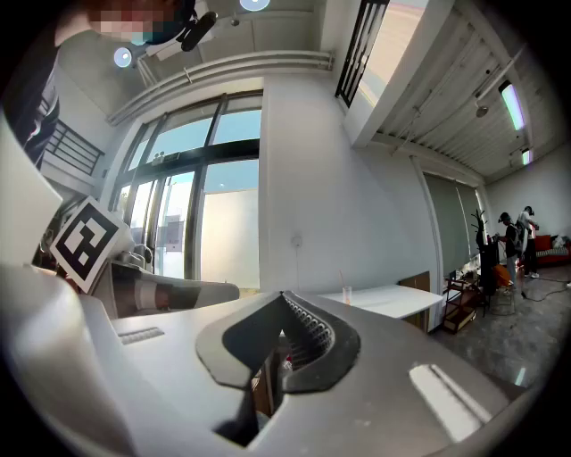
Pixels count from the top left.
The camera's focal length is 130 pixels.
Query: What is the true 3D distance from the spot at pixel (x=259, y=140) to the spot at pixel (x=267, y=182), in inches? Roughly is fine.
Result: Approx. 34in
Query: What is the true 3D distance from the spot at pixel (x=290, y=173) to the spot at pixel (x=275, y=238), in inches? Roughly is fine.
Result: Approx. 28in
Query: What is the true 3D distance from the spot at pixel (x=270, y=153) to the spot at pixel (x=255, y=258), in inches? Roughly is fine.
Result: Approx. 48in
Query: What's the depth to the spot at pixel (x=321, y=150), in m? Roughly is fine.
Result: Approx. 1.46m
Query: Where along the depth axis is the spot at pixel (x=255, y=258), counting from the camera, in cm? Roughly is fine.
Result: Approx. 151cm
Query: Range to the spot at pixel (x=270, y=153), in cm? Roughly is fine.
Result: Approx. 145cm
